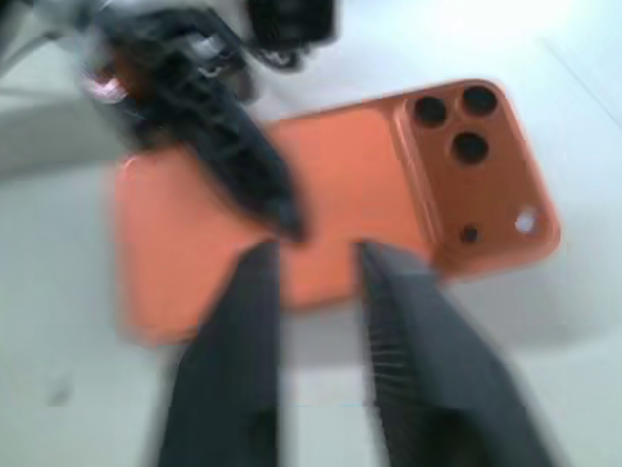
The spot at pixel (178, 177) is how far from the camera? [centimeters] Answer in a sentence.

The spot at pixel (178, 177) appears at a camera distance of 19.6 cm.

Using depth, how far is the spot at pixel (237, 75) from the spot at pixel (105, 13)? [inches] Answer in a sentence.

Measured point to point, the spot at pixel (237, 75) and the spot at pixel (105, 13) are 2.3 in apart.

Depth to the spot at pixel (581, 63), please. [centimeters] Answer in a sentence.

Measured from the camera, the spot at pixel (581, 63) is 38.1 cm away.

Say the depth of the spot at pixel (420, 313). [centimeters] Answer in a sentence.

The spot at pixel (420, 313) has a depth from the camera of 7.0 cm.

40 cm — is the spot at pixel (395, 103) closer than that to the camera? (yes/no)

Yes

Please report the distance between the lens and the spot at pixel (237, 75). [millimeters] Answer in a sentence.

The range from the camera to the spot at pixel (237, 75) is 215 mm.

